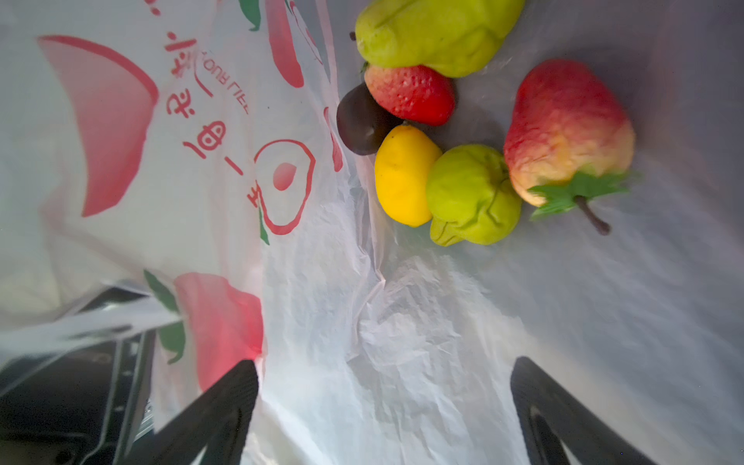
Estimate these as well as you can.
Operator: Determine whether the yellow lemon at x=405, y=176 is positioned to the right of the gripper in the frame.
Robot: Yes.
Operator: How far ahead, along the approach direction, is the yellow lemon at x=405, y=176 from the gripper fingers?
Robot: Roughly 12.6 centimeters ahead of the tips.
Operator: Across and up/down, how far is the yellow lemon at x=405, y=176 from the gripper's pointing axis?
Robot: Shift 2.3 centimeters to the right and 3.1 centimeters up.
